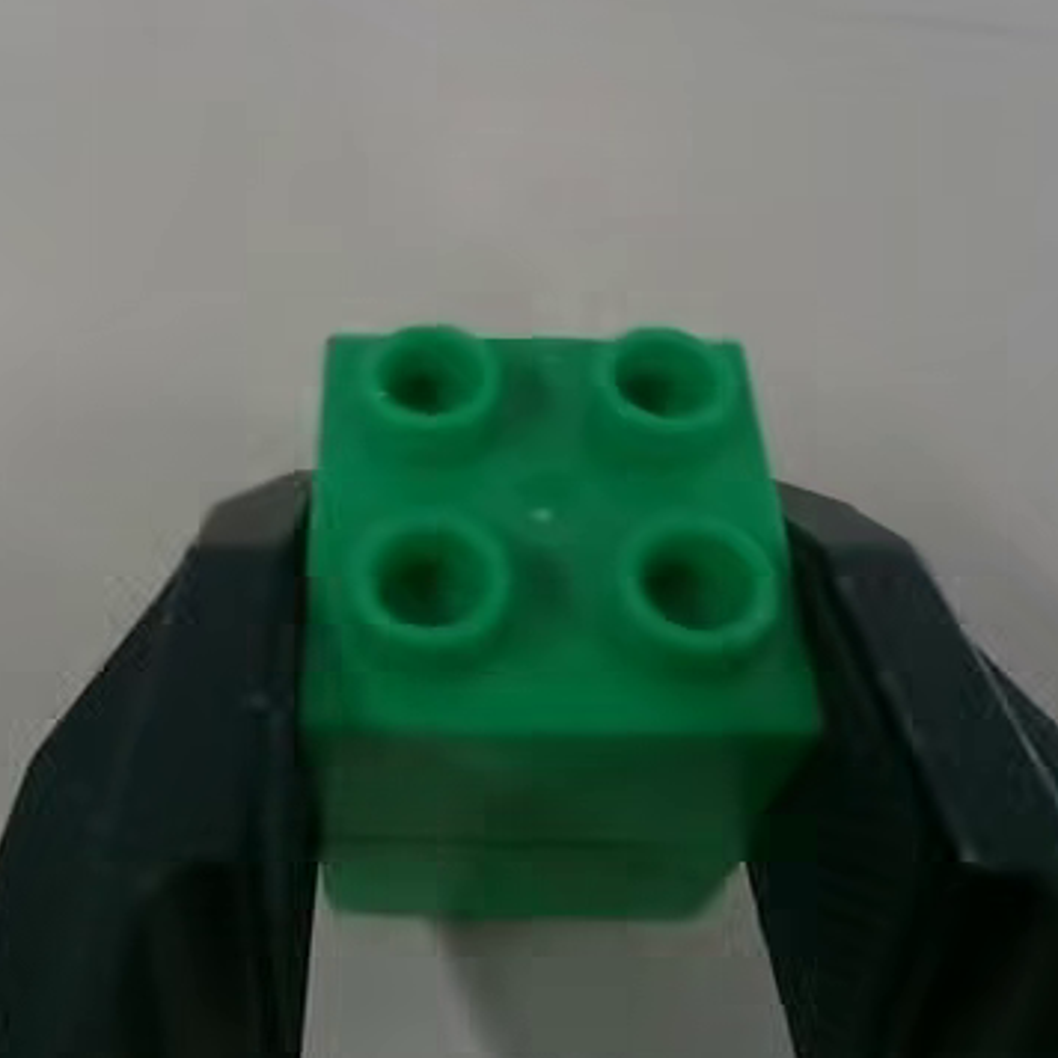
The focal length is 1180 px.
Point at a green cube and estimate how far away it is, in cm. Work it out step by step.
Position in the image: (542, 616)
Endpoints: (310, 624), (797, 624)
Size in the image = 797 − 310 = 487 px
Actual size ≈ 3.0 cm
Distance = focal length × actual size / size in the image = 1180 × 3.0 / 487 = 7.3 cm
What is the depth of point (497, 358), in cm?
8.1
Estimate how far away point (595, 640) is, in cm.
7.0
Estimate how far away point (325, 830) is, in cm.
8.0
